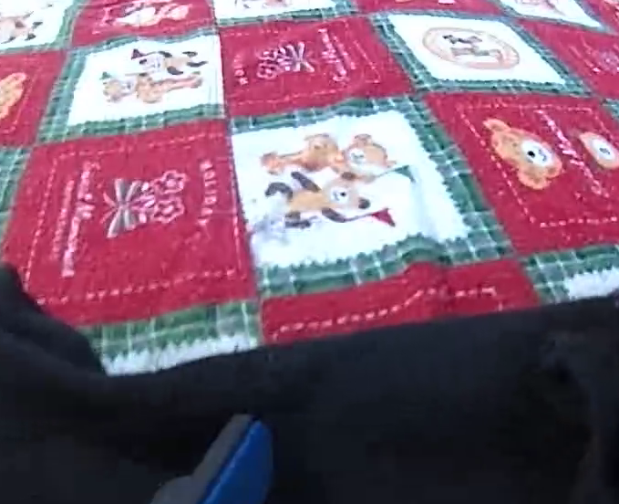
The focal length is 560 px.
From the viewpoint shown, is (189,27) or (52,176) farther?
(189,27)

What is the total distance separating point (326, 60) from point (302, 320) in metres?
0.157

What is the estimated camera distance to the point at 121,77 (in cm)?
25.3

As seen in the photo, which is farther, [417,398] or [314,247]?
[314,247]

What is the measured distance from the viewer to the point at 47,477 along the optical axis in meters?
0.103

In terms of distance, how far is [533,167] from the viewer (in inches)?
8.02

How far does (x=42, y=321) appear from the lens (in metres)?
0.127

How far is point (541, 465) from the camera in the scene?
108 millimetres

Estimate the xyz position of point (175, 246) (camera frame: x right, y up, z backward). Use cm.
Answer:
(-4.3, 0.2, -17.6)

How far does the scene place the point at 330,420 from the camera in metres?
0.113

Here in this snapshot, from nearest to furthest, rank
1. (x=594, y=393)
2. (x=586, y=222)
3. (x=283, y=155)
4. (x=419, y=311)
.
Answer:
(x=594, y=393)
(x=419, y=311)
(x=586, y=222)
(x=283, y=155)

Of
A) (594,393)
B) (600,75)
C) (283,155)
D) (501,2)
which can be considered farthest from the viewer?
(501,2)

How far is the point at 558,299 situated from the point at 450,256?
37mm

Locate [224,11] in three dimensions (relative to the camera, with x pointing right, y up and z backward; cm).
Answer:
(-5.7, 14.1, -31.1)

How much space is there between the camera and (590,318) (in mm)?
126

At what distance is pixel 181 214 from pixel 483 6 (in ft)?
0.850

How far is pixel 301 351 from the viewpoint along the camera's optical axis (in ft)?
0.395

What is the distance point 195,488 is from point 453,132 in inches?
6.97

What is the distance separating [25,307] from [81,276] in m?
0.039

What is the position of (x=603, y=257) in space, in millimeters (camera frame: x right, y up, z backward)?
(100, -1, -172)

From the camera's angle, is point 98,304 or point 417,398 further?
point 98,304

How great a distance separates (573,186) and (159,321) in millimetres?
157

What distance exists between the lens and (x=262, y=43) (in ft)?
0.916
